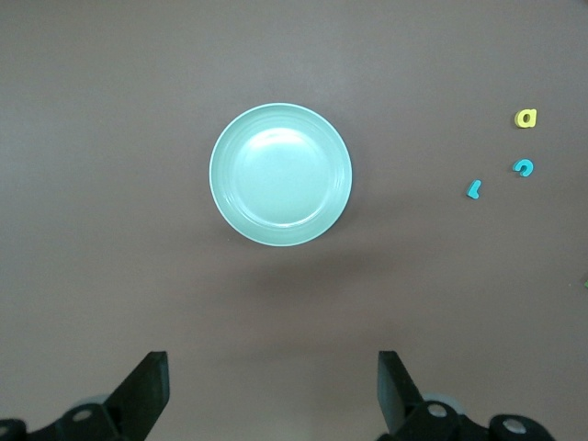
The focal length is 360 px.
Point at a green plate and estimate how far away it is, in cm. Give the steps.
Location: (280, 175)
Opposite edges: (209, 175), (352, 175)
Size in the image = 352 - 209 = 143 px
Physical size ~ 19.8 cm
Distance = focal length * physical size / size in the image = 360 * 19.8 / 143 = 49.8 cm
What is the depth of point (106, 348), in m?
0.58
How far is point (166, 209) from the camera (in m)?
0.53
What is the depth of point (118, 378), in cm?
59.0
